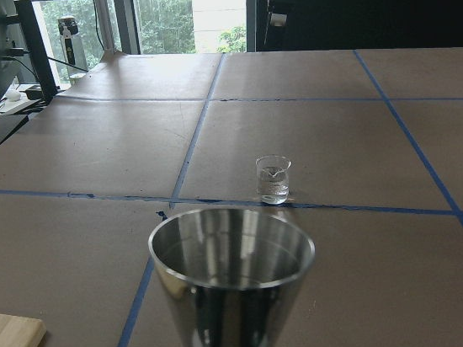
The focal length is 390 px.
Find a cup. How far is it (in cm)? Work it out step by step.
Position in the image: (270, 196)
Edge pixels: (257, 179), (288, 179)
Apparent size = 288 - 257 = 31 px
Real size ~ 4.5 cm
Distance from the camera = focal length * real size / apparent size = 390 * 4.5 / 31 = 56.6 cm
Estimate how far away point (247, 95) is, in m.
0.946
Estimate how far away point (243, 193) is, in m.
0.607
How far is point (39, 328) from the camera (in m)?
0.405
